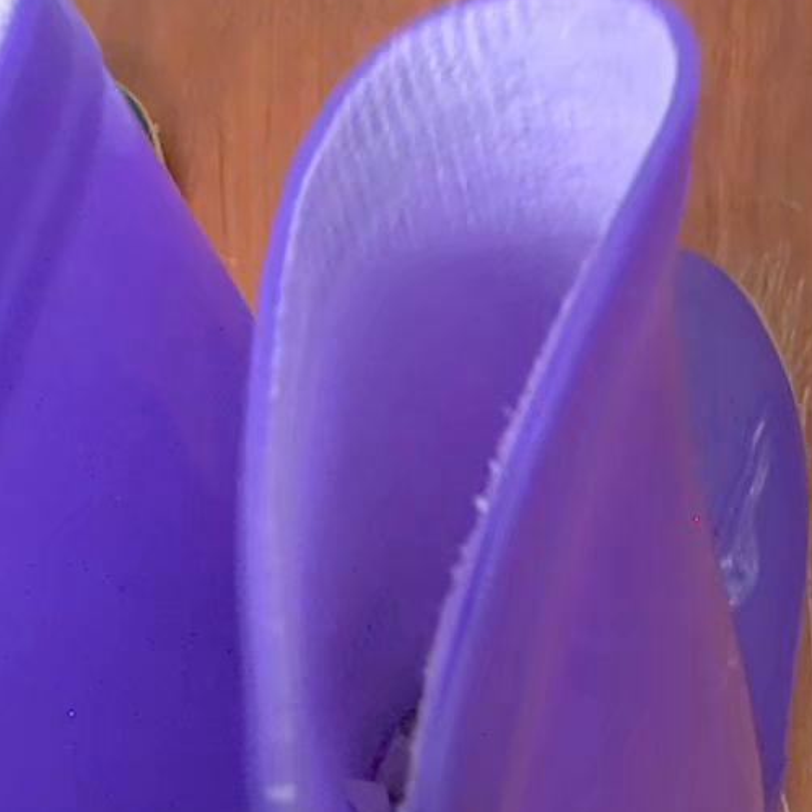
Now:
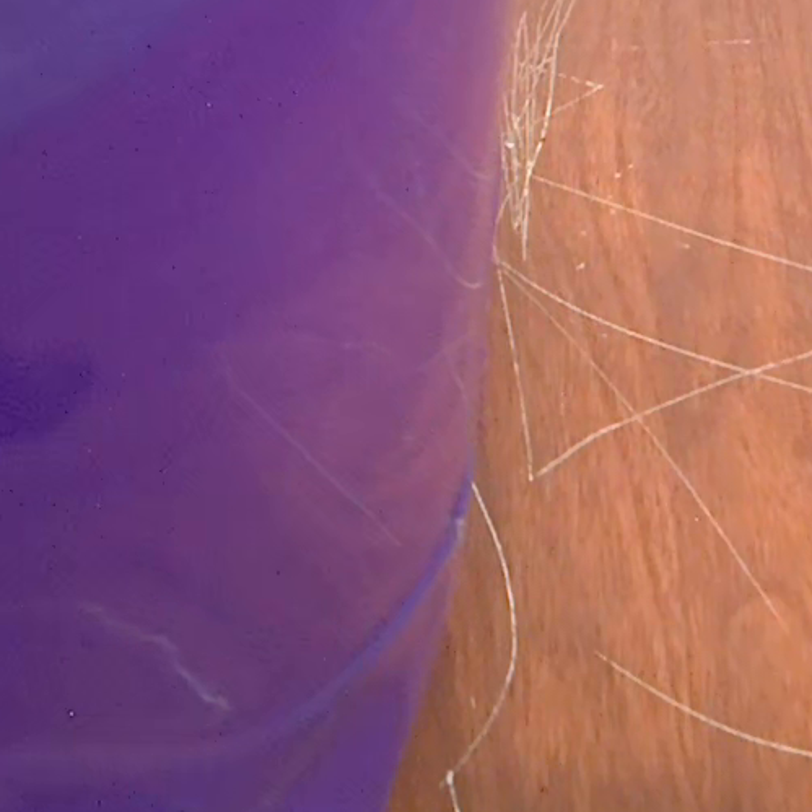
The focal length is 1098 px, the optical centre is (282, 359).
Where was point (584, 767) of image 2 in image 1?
out of view
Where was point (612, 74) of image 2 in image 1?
out of view
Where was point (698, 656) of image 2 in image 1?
out of view
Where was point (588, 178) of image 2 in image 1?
out of view
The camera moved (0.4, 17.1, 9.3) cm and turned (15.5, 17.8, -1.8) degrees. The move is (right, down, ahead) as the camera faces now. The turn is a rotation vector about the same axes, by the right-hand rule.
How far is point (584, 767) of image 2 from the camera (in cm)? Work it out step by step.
In image 1: out of view, so can't triangulate
Depth ≈ 16.9 cm
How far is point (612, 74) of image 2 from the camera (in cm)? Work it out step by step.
In image 1: out of view, so can't triangulate
Depth ≈ 26.7 cm
